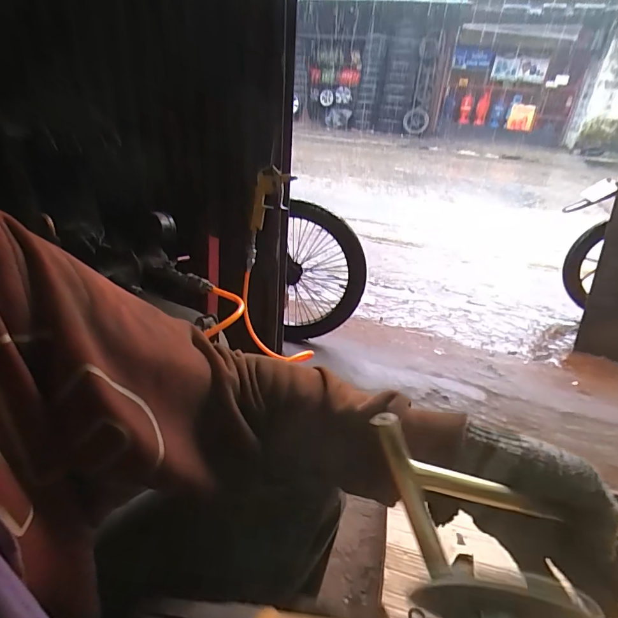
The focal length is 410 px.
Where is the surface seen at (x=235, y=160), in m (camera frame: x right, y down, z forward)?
(-0.161, -0.325, 0.890)

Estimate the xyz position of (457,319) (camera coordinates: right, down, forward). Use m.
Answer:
(0.699, 0.050, 1.921)

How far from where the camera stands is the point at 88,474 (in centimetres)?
26.5

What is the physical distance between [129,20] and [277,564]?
96.8 cm

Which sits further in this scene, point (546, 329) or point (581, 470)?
point (546, 329)

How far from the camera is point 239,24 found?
83.5 cm

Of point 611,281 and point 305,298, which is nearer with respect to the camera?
point 305,298

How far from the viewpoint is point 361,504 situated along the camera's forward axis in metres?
0.874

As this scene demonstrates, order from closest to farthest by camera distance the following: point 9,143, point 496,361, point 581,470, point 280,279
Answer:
point 581,470
point 9,143
point 280,279
point 496,361

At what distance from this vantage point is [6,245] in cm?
22.2

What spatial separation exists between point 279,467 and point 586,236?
200.5 centimetres

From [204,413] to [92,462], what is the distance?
9.2cm

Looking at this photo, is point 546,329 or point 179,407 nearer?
point 179,407

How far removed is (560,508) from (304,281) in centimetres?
107.8

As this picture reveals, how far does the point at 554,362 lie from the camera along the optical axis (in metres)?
1.636

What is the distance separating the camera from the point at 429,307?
6.607 ft

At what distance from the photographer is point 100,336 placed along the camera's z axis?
0.865ft

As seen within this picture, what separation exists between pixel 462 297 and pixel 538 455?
6.351 ft

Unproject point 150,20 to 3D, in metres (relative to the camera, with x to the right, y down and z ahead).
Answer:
(-0.311, -0.565, 0.796)

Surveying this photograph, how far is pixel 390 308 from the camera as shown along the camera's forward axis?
1958mm

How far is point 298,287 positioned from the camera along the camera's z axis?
1.320m

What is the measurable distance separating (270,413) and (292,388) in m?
0.029

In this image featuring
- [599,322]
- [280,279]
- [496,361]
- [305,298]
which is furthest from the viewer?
[599,322]
